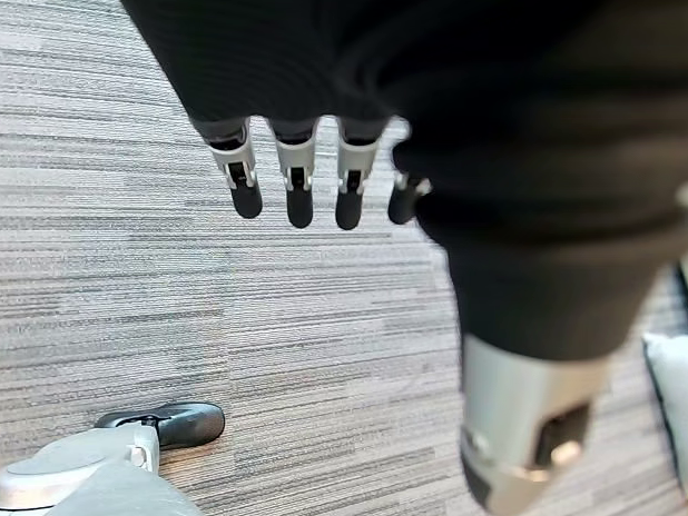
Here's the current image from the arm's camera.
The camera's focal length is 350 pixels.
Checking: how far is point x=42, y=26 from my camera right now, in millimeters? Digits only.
625
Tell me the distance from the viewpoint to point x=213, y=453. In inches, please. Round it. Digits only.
22
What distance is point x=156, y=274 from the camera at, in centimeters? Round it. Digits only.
58
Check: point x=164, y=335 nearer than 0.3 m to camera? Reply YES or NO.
NO.
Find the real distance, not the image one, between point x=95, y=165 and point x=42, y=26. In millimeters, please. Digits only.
271
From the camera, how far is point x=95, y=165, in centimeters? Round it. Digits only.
59
